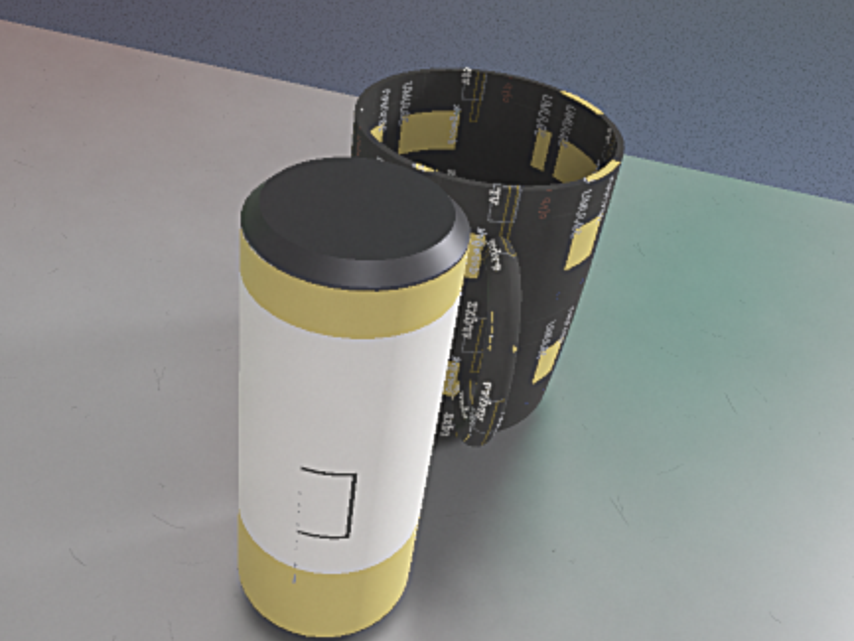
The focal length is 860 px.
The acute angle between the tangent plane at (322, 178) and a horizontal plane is 0°.
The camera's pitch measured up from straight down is 52°.
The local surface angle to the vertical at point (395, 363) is 0°.
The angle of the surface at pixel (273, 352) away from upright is 0°.
